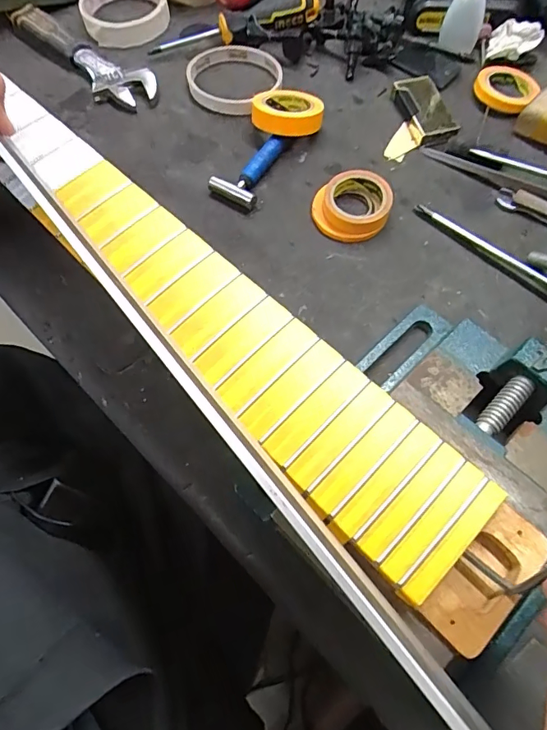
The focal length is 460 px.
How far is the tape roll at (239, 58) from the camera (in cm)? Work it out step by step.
Edge pixels: (185, 79), (283, 79)
Physical size across the view ~ 8.8 cm
Size in the image = 283 - 185 = 98 px
Depth = focal length * physical size / size in the image = 460 * 8.8 / 98 = 41.3 cm
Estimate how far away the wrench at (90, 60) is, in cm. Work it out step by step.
Edge pixels: (10, 20), (157, 101)
Physical size across the view ~ 16.0 cm
Size in the image = sqrt((157 - 10)**2 + (101 - 20)**2) = 168 px
Depth = focal length * physical size / size in the image = 460 * 16.0 / 168 = 43.8 cm
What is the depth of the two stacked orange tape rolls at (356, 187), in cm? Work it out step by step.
Edge pixels: (311, 205), (392, 205)
Physical size across the view ~ 6.4 cm
Size in the image = 392 - 311 = 81 px
Depth = focal length * physical size / size in the image = 460 * 6.4 / 81 = 36.3 cm
